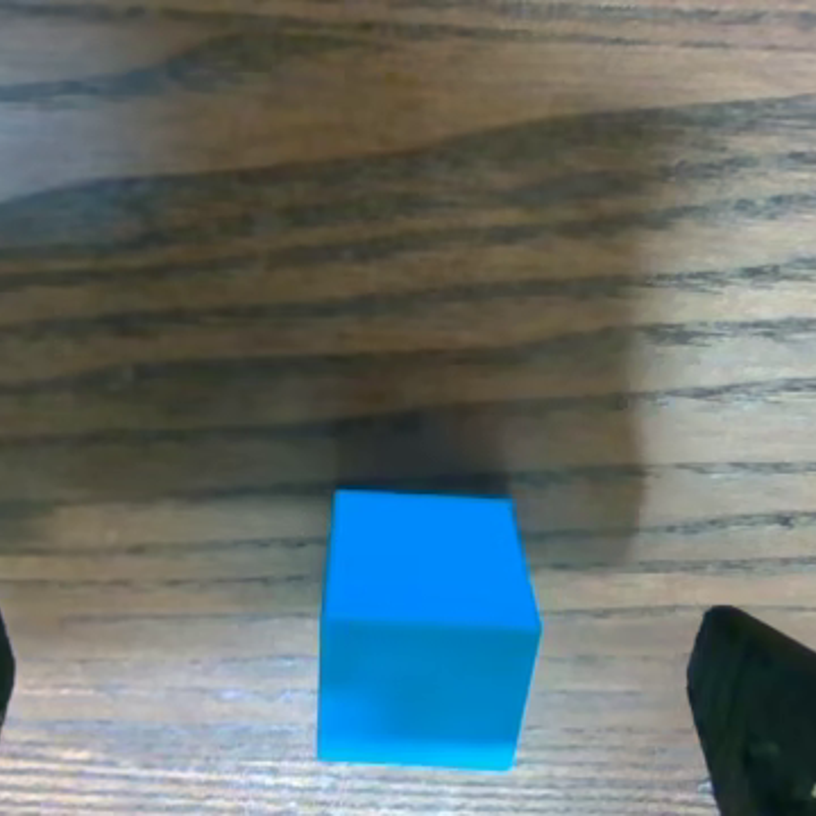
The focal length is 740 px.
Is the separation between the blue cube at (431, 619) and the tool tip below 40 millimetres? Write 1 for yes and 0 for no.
1
